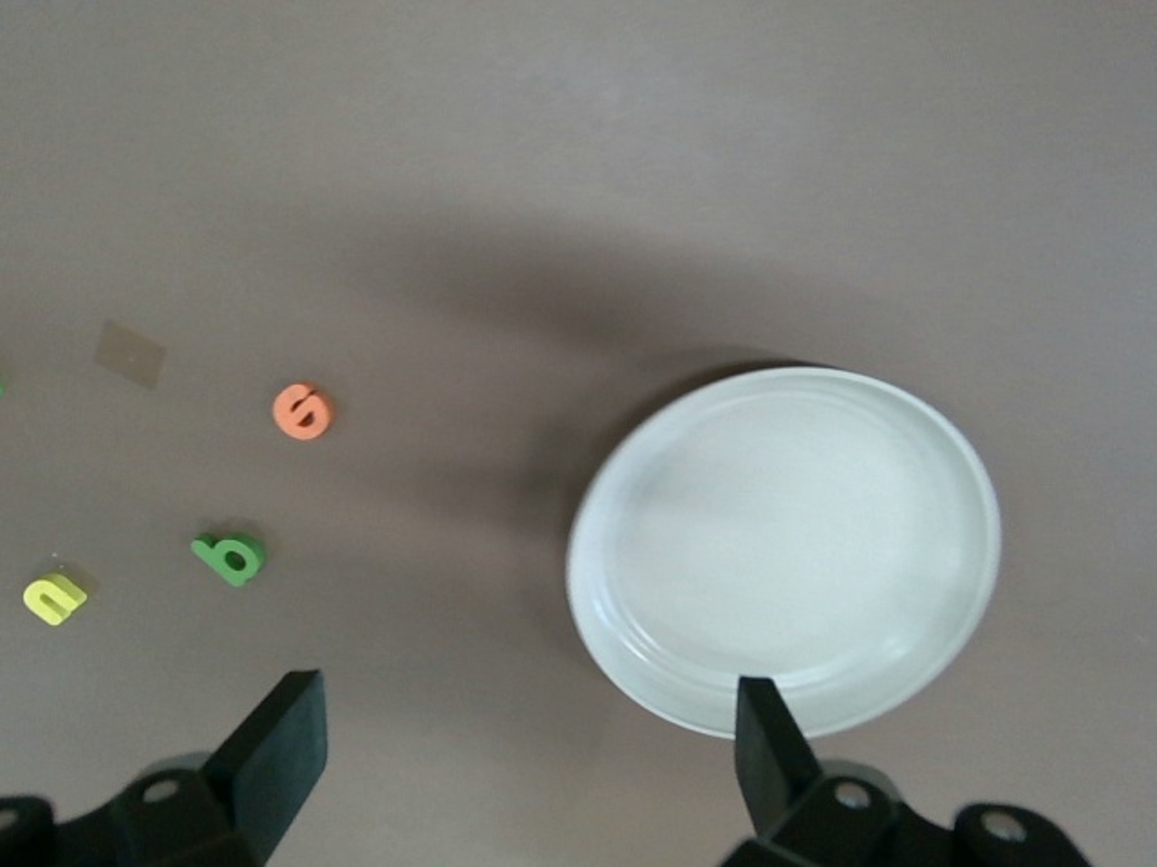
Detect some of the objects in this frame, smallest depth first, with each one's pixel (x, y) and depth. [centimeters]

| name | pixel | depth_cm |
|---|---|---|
| white plate | [828, 535] | 34.1 |
| green foam letter | [237, 559] | 36.2 |
| yellow foam letter | [53, 598] | 36.5 |

